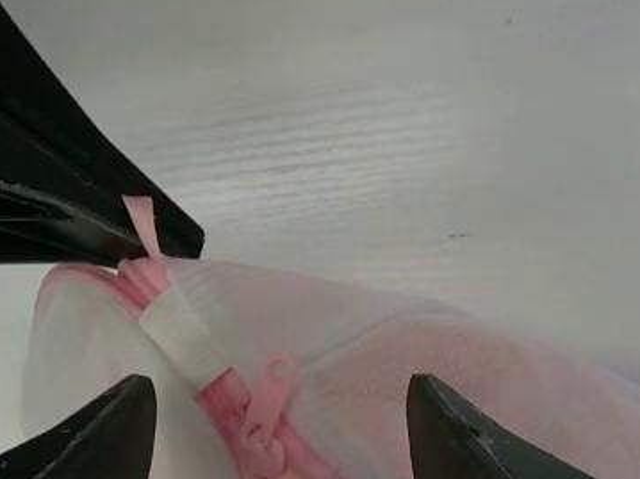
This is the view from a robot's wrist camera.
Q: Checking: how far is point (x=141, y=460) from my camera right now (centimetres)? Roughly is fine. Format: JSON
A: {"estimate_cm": 13}
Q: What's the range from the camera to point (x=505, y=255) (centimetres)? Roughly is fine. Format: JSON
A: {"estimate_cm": 25}
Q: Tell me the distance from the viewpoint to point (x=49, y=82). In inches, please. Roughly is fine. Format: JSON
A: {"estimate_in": 6}
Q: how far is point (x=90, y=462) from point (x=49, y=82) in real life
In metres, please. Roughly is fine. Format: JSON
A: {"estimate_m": 0.09}
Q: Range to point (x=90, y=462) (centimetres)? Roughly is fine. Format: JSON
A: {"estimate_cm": 10}
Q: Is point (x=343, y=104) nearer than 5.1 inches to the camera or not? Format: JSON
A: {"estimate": false}
